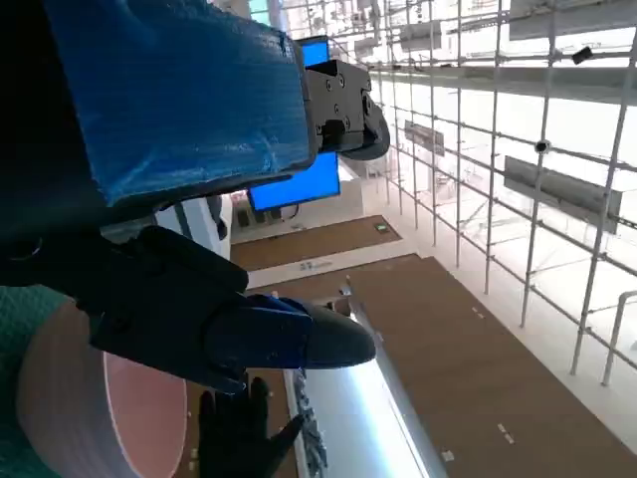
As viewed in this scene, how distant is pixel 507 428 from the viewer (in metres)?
2.10

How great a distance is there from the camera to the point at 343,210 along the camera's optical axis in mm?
4770

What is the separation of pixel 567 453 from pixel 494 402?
0.41 meters

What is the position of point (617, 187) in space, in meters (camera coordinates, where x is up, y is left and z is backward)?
(0.321, -1.789, -2.301)

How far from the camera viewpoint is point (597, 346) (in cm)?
250.1

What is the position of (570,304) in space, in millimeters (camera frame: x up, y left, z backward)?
(-443, -1797, -2740)

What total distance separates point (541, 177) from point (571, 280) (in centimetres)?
76.5

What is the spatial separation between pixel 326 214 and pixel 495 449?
321.8 centimetres

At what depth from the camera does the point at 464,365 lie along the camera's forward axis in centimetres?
251.5

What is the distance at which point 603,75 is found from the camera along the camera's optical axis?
7.111ft

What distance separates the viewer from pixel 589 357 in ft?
8.08

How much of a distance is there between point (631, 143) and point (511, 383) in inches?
60.54

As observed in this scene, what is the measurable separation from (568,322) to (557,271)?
1.232ft

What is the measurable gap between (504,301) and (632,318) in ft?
2.69

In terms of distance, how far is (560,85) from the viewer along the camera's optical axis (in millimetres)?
2456

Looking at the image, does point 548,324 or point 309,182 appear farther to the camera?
point 548,324

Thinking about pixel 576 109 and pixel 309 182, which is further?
pixel 576 109

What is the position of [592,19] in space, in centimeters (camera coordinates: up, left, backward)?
(122.8, -152.2, -213.9)

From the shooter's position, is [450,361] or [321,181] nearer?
[321,181]

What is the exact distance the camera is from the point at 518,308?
2959 millimetres

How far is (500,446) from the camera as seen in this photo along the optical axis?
2025 mm
